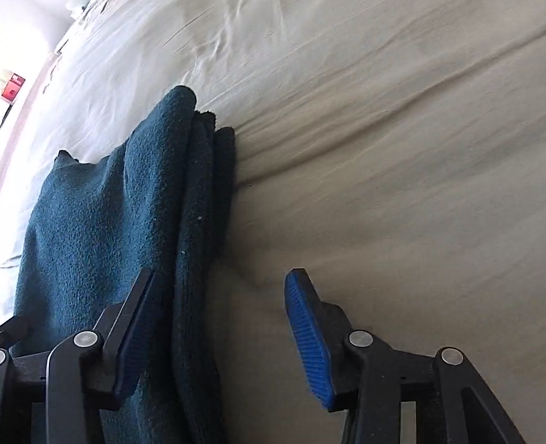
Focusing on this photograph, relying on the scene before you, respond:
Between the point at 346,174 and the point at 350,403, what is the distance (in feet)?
0.409

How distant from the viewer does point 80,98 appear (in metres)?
0.482

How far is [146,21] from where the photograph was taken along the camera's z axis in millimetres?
446

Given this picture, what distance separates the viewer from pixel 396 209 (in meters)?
0.152

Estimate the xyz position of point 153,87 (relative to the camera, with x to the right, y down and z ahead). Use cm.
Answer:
(-13.7, -15.6, 33.4)

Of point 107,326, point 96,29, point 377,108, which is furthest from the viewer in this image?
point 96,29

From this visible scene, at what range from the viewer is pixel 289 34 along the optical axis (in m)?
0.241

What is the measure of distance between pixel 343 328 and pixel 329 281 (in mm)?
62

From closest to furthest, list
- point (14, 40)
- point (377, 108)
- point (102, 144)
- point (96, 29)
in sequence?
1. point (377, 108)
2. point (102, 144)
3. point (96, 29)
4. point (14, 40)

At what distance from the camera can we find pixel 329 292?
156mm

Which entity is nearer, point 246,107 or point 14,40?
point 246,107

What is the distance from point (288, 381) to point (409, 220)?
98mm

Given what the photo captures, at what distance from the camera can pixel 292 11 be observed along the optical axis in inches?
9.86

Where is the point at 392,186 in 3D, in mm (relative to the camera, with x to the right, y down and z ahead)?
(62, -17, 157)

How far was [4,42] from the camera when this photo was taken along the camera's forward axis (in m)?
1.295

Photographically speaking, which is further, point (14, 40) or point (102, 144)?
point (14, 40)

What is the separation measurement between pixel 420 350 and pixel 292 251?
0.282ft

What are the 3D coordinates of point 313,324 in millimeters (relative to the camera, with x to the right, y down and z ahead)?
(13, 32, 97)

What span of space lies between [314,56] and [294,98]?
0.040 m

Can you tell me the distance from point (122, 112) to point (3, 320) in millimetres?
382

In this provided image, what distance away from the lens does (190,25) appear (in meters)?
0.344

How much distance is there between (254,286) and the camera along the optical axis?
178 mm
